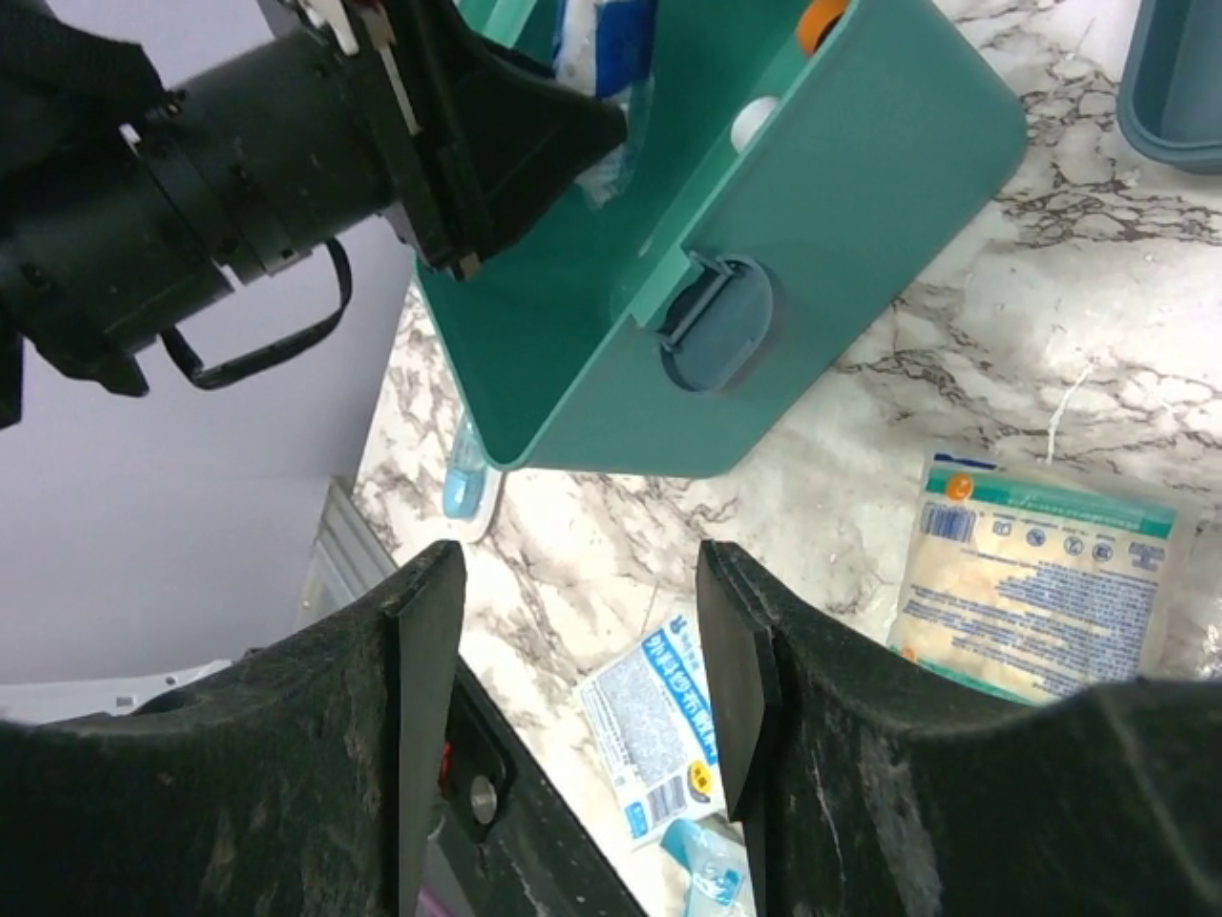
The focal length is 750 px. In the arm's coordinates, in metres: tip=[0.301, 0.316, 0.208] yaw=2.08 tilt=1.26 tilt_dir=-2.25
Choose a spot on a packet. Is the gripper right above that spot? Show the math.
Packet: pixel (1041, 572)
Where the gripper would land: (958, 576)
Offset right in the picture ≈ 0.027 m
Offset up in the picture ≈ 0.000 m
Picture right, in the arm's axes = (cos(yaw), sin(yaw)) = (cos(2.08), sin(2.08)) = (-0.487, 0.873)
Picture up, in the arm's axes = (-sin(yaw), cos(yaw)) = (-0.873, -0.487)
Move = offset right × picture right + offset up × picture up = 0.027 × (-0.487, 0.873) + 0.000 × (-0.873, -0.487) = (-0.013, 0.024) m
Goal = tip + move = (0.301, 0.316) + (-0.013, 0.024) = (0.288, 0.340) m
Distance to move = √((-0.013)² + 0.024²) = 0.027 m
Lined up (within 0.02 m)? 0.027 ≥ 0.02, so no
